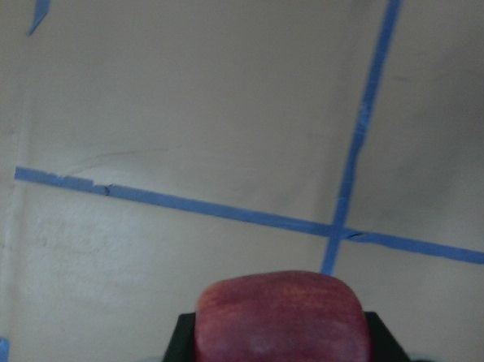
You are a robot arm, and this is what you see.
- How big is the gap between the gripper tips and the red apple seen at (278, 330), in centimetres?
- about 2.9 cm
